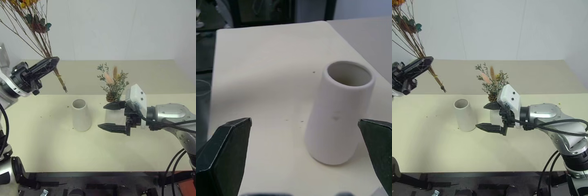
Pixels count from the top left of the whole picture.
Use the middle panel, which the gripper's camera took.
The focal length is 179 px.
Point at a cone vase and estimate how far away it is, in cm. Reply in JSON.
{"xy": [338, 112], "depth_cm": 20.3}
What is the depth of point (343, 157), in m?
0.253
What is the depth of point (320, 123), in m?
0.229
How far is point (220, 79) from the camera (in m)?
0.413
